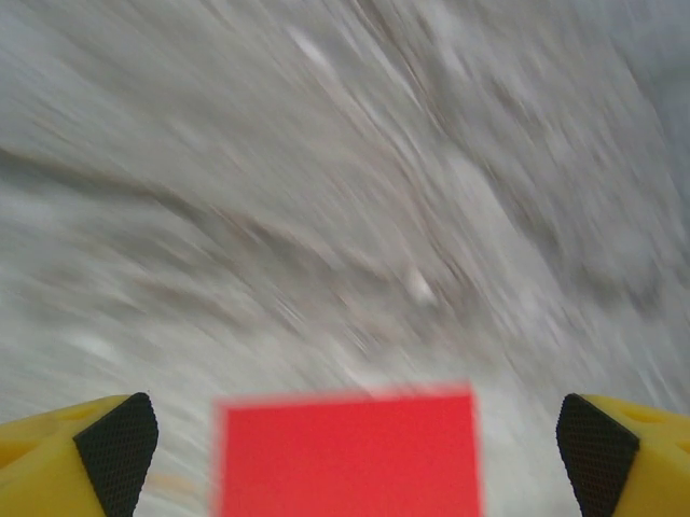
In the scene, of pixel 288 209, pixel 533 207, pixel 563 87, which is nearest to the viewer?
pixel 288 209

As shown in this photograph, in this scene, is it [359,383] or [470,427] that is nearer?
[359,383]

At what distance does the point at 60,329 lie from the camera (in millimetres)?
177

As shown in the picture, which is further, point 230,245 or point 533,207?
point 533,207

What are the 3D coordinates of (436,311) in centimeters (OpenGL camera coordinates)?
(6.2, -3.8, -30.7)

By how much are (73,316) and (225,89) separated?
5.77 inches

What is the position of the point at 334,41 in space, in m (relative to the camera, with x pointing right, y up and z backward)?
(-0.011, 0.157, -0.303)

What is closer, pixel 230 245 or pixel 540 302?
pixel 230 245

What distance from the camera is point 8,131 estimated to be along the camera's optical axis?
0.590 feet

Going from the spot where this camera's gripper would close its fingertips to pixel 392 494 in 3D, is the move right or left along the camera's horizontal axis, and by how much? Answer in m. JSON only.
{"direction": "right", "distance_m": 0.025}

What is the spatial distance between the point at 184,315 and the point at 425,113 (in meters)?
0.248

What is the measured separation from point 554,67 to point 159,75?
47.2cm

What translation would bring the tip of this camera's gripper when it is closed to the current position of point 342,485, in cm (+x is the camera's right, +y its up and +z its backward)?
(-0.6, -9.2, -14.4)

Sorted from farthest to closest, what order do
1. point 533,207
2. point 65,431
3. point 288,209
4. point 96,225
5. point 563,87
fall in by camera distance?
1. point 563,87
2. point 533,207
3. point 288,209
4. point 96,225
5. point 65,431

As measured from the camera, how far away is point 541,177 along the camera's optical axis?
17.17 inches

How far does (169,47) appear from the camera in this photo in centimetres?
23.0

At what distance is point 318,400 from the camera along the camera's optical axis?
239 millimetres

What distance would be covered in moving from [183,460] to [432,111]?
1.003 feet

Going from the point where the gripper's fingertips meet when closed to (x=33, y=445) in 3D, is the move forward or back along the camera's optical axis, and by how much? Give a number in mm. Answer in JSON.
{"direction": "back", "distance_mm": 24}

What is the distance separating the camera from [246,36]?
0.855ft

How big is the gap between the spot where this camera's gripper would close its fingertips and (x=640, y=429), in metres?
0.053

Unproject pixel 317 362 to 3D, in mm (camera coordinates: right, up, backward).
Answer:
(-19, -59, -244)

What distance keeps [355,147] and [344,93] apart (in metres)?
0.041

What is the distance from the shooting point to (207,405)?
0.204 metres

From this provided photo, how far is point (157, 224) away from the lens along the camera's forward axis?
0.683 ft

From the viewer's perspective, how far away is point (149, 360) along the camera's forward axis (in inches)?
7.63

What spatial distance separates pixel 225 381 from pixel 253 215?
0.297 feet
